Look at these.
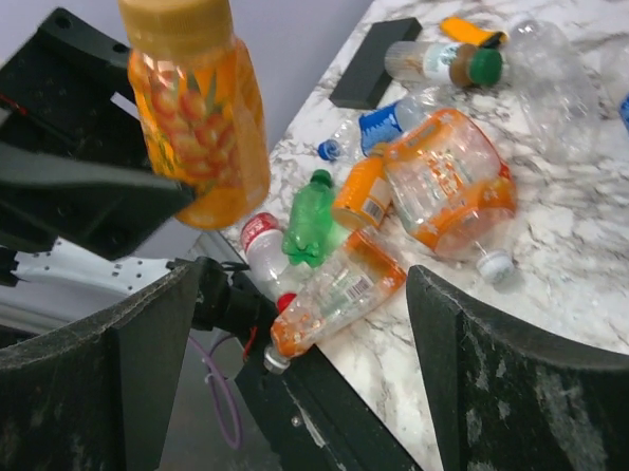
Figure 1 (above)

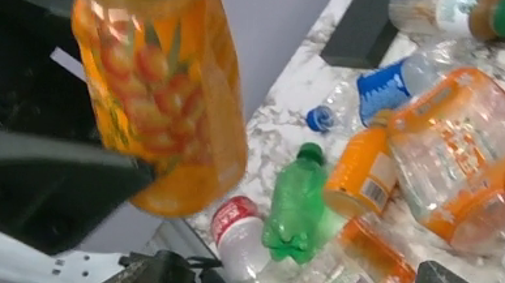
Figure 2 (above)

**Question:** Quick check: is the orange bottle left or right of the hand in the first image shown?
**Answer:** left

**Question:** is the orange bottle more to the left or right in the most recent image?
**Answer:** left

